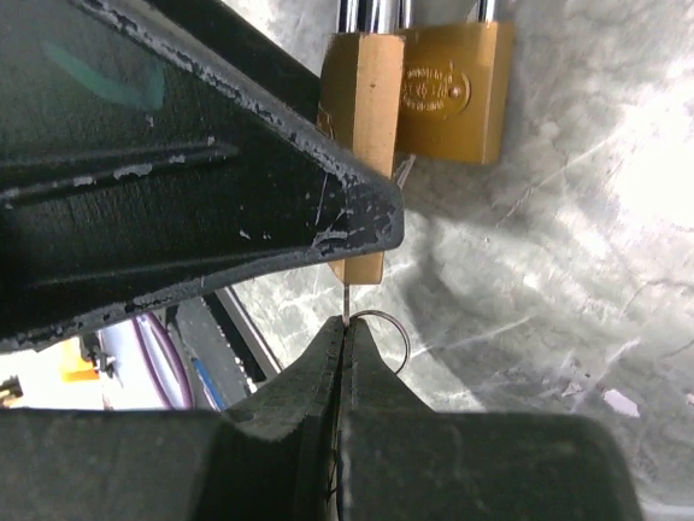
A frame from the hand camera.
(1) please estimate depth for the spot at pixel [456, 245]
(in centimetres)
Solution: I'd say 13.6 centimetres.
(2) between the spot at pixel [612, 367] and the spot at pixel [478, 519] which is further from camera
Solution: My answer is the spot at pixel [612, 367].
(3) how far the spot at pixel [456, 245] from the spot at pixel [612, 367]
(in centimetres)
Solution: My estimate is 5.1 centimetres.
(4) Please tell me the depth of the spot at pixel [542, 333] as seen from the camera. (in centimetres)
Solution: Roughly 12.0 centimetres.
